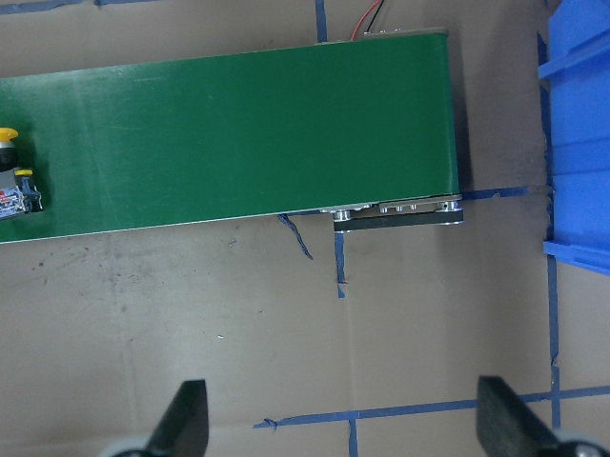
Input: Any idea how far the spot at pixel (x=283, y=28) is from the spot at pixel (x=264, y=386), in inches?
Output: Best guess: 15.6 inches.
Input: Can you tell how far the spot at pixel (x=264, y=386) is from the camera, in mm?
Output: The depth is 505 millimetres.
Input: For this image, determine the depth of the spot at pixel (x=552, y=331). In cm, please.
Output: 50.6 centimetres, roughly.
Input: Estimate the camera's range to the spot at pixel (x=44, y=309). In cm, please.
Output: 49.3 centimetres, roughly.
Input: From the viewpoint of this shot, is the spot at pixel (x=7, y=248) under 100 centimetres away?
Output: Yes.
